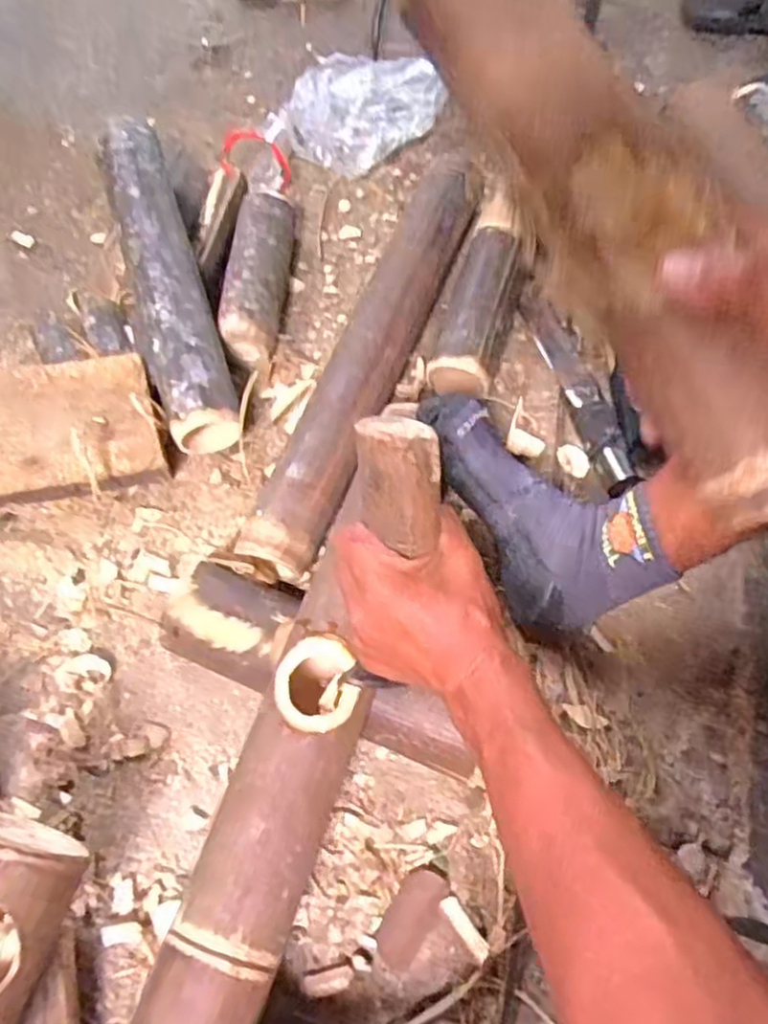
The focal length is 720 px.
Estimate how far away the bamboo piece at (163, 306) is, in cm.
67.6
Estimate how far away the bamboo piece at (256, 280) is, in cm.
73.5
